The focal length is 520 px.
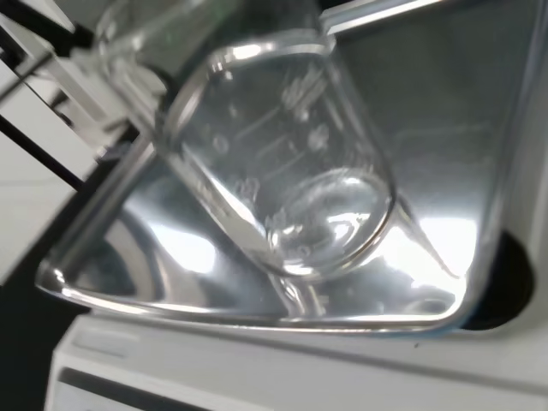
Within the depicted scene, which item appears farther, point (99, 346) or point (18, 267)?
point (18, 267)

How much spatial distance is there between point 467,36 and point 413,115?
0.04 m

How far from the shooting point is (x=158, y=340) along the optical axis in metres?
0.19

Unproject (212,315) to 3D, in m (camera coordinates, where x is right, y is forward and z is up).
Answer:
(-0.021, 0.169, -0.035)

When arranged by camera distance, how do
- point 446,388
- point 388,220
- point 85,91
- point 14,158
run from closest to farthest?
point 446,388 < point 388,220 < point 14,158 < point 85,91

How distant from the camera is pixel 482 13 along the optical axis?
0.647 feet

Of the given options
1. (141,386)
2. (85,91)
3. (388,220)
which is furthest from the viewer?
(85,91)

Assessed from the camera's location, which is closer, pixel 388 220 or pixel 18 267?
pixel 388 220

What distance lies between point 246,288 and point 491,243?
7.5 cm

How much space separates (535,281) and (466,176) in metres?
0.03

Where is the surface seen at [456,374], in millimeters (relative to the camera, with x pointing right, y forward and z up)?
(43, 126, -40)

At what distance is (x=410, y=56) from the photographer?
20.4 cm

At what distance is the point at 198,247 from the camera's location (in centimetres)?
19.6

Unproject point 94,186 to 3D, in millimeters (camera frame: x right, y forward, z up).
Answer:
(-168, 487, 19)

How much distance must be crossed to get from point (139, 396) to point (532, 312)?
0.12 metres

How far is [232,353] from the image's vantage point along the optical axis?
166mm

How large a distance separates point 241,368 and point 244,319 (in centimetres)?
1.5

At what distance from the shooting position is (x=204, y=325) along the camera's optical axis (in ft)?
0.59

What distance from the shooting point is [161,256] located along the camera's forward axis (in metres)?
0.20

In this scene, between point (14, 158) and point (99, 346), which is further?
point (14, 158)

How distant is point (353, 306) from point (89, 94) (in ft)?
8.96

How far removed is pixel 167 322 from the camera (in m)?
0.19

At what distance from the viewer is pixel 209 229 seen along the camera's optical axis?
0.653ft
